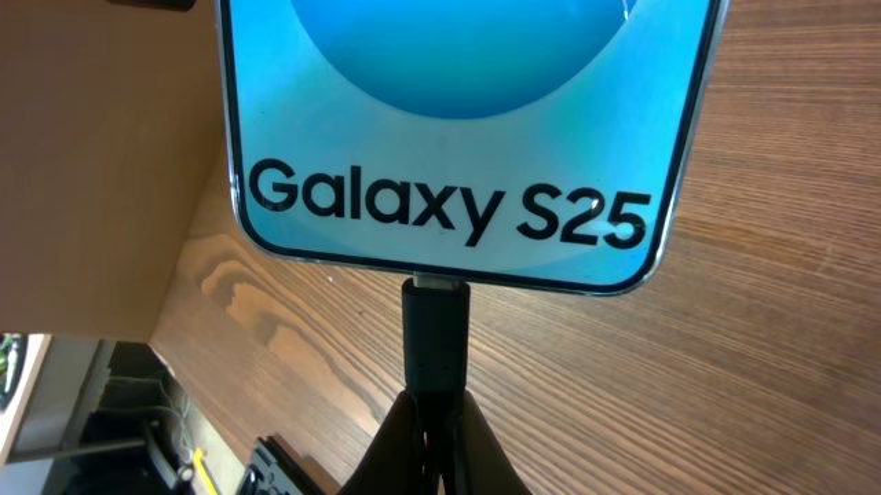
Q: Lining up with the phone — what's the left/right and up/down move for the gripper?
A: Roughly 0.004 meters right and 0.059 meters up.
